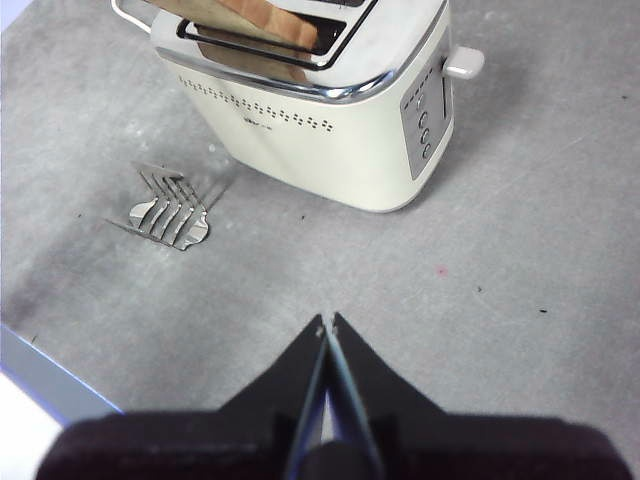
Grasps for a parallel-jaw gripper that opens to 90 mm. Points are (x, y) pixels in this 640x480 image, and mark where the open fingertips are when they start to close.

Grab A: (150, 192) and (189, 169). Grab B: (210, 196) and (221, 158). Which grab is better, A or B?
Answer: A

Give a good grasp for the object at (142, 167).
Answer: [[150, 198], [181, 163]]

